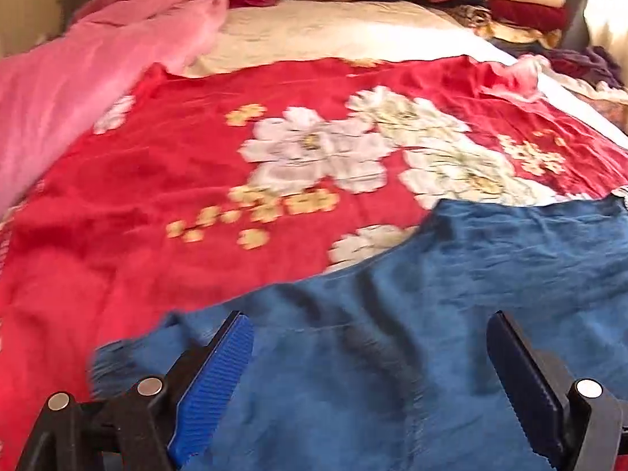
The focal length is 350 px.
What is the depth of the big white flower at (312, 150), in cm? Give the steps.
Actual span ≈ 16.4 cm
Opposite edges: (240, 153), (390, 147)
Apparent span = √((390 − 240)² + (153 − 147)²) = 150 px
Distance from the camera = focal length × actual span ÷ apparent span = 350 × 16.4 ÷ 150 = 38.3 cm
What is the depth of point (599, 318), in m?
0.230
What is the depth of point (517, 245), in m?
0.273
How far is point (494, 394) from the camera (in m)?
0.190
